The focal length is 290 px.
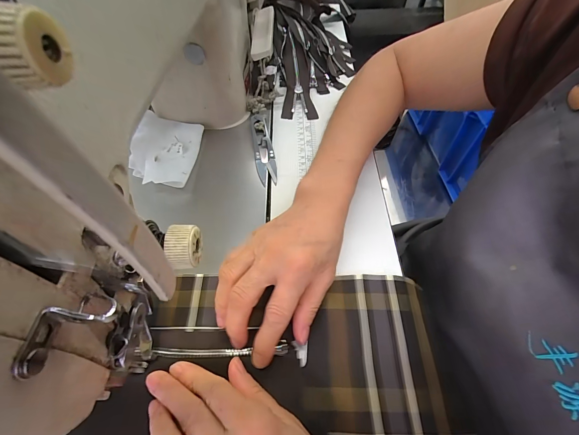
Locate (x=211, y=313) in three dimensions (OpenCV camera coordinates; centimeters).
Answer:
(-6.3, 7.8, 23.4)

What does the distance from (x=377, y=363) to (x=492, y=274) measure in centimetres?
10.5

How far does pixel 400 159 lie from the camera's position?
688 millimetres

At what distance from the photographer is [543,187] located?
189 mm

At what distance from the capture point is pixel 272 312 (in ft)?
0.65

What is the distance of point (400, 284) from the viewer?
9.81 inches

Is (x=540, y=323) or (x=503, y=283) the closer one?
(x=540, y=323)

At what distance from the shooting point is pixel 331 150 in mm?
270

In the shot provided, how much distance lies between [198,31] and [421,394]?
1.142 feet

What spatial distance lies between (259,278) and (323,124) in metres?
0.24

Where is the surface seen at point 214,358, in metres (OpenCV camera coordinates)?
(-0.056, 0.106, 0.215)

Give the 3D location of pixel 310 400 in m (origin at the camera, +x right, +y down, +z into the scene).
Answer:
(0.015, 0.128, 0.202)

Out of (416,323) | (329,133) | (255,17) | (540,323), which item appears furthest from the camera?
(255,17)

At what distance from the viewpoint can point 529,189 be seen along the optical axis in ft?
0.63

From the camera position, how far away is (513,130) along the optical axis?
22.5cm

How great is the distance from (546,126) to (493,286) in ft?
0.38

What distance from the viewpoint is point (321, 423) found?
0.641ft

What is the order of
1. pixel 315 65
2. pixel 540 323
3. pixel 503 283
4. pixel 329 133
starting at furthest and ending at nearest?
pixel 315 65
pixel 329 133
pixel 503 283
pixel 540 323

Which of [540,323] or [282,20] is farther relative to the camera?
[282,20]

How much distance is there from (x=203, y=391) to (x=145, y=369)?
0.05 meters

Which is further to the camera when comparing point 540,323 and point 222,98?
point 222,98

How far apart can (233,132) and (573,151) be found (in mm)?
307

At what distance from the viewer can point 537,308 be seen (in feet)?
0.59
